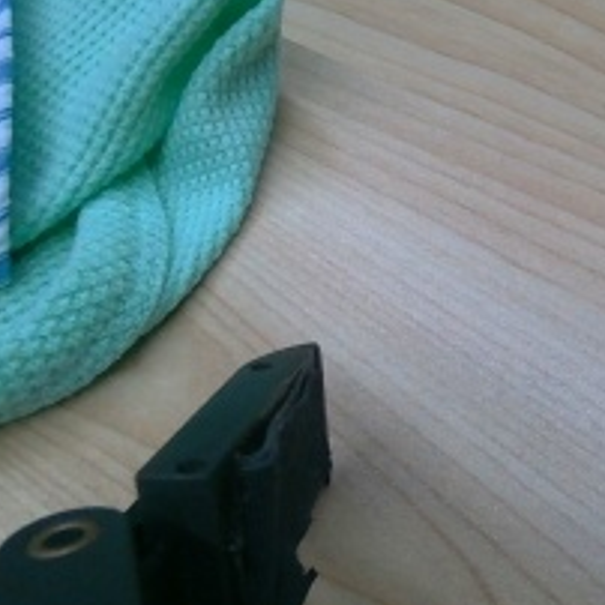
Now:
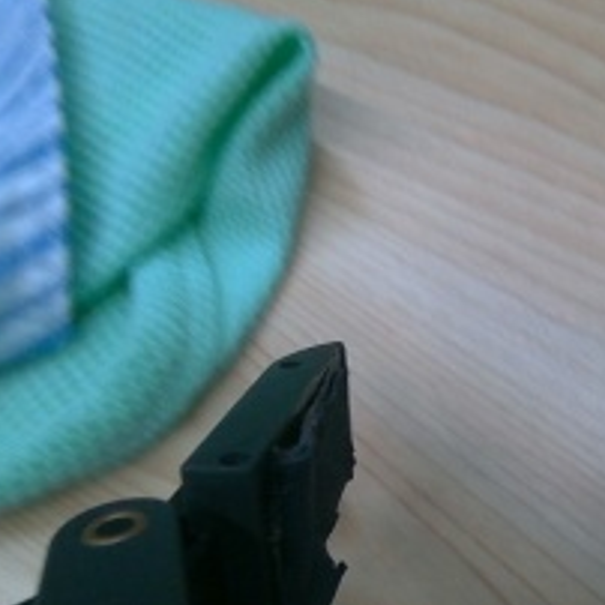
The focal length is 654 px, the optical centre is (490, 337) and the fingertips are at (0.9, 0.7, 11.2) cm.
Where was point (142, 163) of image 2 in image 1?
[97, 100]
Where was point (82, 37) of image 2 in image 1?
out of view
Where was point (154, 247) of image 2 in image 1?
[106, 186]
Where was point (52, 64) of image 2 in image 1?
out of view
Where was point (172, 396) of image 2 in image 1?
[112, 333]
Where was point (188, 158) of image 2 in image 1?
[147, 96]
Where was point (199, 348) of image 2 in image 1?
[145, 287]
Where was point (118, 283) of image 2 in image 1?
[64, 221]
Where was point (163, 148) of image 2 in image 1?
[120, 85]
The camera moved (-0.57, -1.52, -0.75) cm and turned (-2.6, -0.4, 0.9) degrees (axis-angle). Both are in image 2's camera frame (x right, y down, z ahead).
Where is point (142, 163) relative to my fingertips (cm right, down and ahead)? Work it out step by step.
Same point in image 1: (97, 100)
Lens distortion: small
Without the rotation = (97, 100) rotated by (2.6, 0.4, -0.9) degrees = (92, 73)
Parallax in y = 73 - 163 = -90 px
Pixels from centre = 73 - 337 = -264 px
Depth = (focal length * move down - pixels from centre * move ahead) / parallax = (654 * (-1.52) - (-264) * (-0.75)) / (-90) = (-994.08 - 198) / (-90) = -1192.08 / (-90) = 13.2 cm
Right of the camera = (x - centre x) * depth / focal length = (142 - 490) * 13.2 / 654 = -7.0 cm
Down from the camera = (y - centre y) * depth / focal length = (163 - 337) * 13.2 / 654 = -3.5 cm
From the fingertips = (right, down, depth) - fingertips = (-7.0, -3.5, 13.2) - (0.9, 0.7, 11.2) = (-7.9, -4.2, 2.0) cm
Is that point where the fingertips would close? no
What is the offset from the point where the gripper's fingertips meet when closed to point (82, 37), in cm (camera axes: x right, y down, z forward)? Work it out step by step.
Same point in image 1: out of view, so can't triangulate
Depth ~ 13.9 cm
Right of the camera ~ -8.8 cm
Down from the camera ~ -6.5 cm
From the fingertips = (right, down, depth) - fingertips = (-8.8, -6.5, 13.9) - (0.9, 0.7, 11.2) = (-9.7, -7.2, 2.7) cm
Is that point where the fingertips would close? no
